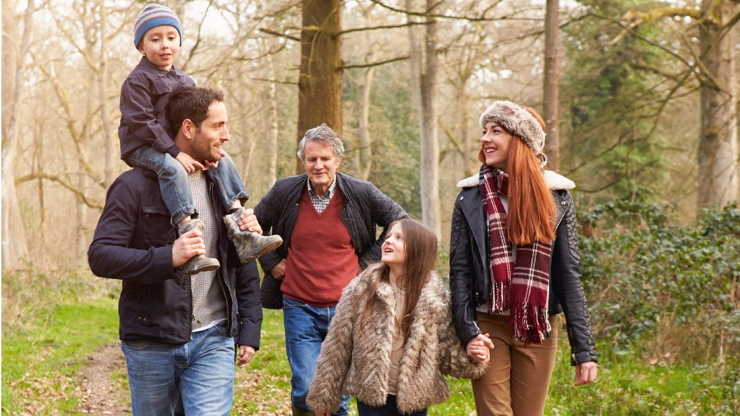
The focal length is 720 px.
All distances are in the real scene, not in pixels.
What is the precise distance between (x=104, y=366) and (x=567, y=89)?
16.8 meters

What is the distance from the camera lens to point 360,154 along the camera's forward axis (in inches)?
1154

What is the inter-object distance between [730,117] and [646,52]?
9.29 m

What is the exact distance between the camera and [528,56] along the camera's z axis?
22.1 metres

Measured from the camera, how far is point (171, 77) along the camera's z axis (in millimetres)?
3912

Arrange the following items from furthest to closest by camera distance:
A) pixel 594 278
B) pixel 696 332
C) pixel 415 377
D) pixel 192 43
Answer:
pixel 192 43, pixel 594 278, pixel 696 332, pixel 415 377

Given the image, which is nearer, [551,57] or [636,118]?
[551,57]

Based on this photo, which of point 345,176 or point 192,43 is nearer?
point 345,176

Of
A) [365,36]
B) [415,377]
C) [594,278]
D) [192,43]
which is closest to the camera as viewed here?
[415,377]

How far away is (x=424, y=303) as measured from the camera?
3.83 m

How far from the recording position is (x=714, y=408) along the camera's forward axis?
243 inches

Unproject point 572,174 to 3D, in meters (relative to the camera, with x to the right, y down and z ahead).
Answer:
(4.85, -0.79, 17.22)

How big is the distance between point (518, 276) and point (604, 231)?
7.72 meters

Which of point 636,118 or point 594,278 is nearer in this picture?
point 594,278

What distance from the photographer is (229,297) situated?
348 centimetres

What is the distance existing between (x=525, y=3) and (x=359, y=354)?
1568 cm

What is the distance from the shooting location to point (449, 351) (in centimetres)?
377

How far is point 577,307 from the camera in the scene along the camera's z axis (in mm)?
3787

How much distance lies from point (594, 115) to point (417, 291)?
20311 mm

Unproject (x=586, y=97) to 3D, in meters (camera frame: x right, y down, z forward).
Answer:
(6.87, -3.50, 22.81)

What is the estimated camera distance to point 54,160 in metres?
32.3

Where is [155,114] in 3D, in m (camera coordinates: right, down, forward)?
(-1.11, -0.48, 3.71)

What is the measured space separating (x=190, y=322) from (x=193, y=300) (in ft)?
0.47
